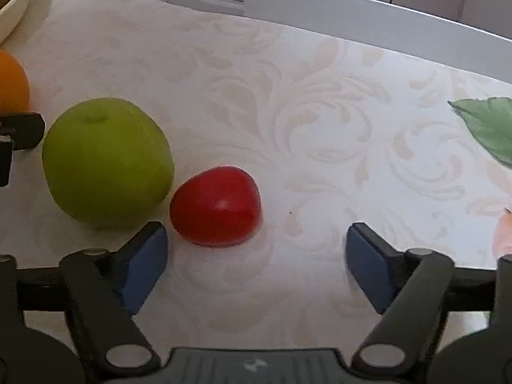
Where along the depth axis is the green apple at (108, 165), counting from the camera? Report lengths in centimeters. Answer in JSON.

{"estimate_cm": 14.6}

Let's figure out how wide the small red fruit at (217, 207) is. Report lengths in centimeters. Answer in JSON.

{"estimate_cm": 3.5}

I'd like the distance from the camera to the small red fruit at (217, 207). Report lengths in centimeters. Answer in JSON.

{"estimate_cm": 15.6}

